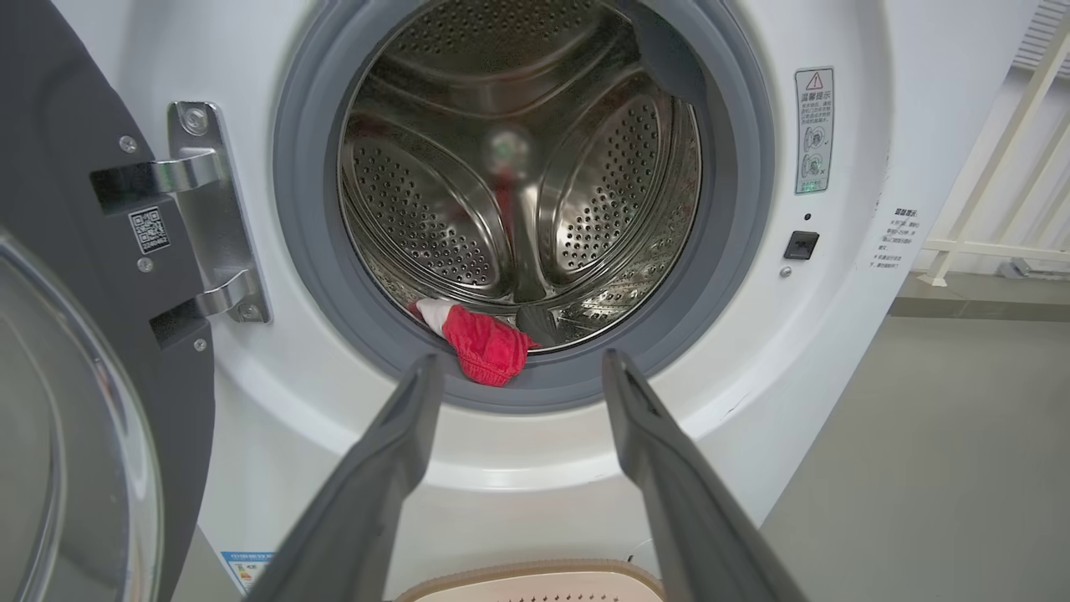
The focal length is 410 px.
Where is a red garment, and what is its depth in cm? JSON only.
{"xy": [486, 347], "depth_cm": 35.5}
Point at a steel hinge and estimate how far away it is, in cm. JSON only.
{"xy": [209, 218], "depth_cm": 22.2}
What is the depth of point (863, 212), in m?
0.274
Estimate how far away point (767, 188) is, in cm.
26.8
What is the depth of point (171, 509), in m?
0.217
